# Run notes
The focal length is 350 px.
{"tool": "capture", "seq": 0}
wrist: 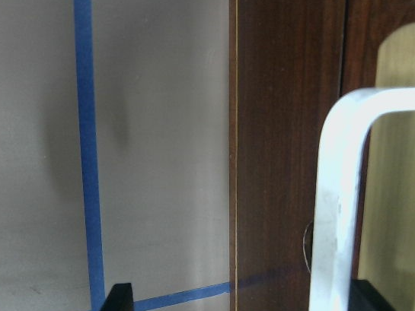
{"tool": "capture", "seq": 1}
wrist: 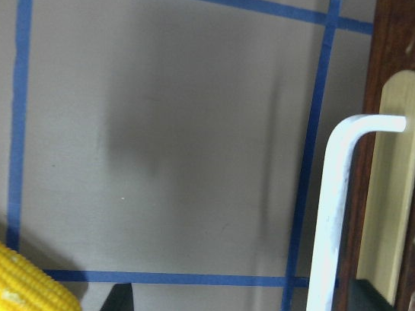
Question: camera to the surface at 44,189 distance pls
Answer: About 286 millimeters.

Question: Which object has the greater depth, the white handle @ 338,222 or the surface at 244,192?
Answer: The farther one is the surface at 244,192.

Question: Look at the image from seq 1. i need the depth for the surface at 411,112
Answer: I'd estimate 175 millimeters.

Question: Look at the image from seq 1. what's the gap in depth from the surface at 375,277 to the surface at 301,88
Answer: Approximately 128 millimeters.

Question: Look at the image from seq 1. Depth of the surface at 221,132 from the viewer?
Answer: Roughly 305 millimeters.

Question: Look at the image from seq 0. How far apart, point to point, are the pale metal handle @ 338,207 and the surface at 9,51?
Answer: The distance is about 199 millimeters.

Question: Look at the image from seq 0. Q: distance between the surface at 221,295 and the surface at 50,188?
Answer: Just about 164 millimeters.

